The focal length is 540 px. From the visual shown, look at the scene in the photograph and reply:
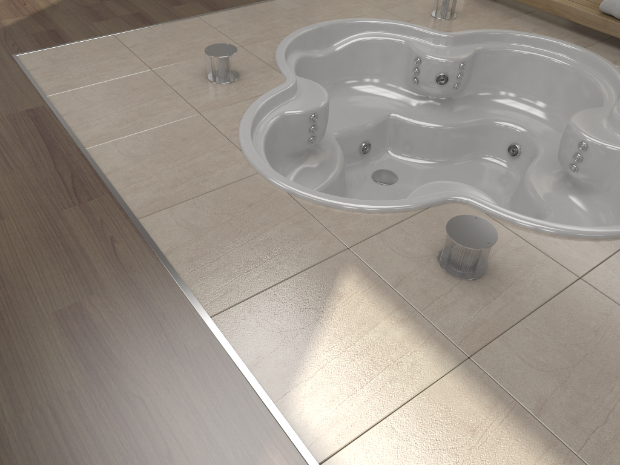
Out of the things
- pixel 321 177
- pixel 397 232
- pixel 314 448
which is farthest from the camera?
pixel 321 177

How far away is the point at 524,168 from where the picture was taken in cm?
305

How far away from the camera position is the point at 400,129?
3.13 meters

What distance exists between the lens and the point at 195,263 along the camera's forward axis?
1.63 metres

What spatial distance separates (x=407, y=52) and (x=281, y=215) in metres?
1.72

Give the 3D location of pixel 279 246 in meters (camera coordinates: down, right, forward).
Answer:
(0.04, -0.10, 1.69)

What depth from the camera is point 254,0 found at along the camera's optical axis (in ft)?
10.9

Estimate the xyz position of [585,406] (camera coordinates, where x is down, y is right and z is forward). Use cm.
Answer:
(42, 67, 131)

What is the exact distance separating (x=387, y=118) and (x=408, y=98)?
0.20 meters

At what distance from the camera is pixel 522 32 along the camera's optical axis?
3.00 metres

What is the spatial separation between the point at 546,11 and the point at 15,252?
3.23 metres

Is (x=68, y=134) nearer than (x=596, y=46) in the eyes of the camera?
Yes

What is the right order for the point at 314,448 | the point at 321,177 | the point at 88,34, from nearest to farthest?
the point at 314,448
the point at 321,177
the point at 88,34

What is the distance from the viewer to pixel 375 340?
4.70 ft

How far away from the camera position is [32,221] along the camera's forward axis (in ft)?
5.73

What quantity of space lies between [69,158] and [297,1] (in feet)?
6.34

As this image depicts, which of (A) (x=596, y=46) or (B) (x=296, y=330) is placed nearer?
(B) (x=296, y=330)

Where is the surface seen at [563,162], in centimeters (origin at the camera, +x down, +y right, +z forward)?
(-33, 118, 250)

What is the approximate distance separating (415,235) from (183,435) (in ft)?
3.08

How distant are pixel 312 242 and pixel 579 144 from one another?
4.64 ft

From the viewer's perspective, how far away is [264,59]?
270 cm

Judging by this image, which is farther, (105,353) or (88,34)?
(88,34)

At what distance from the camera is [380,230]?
1.76 m
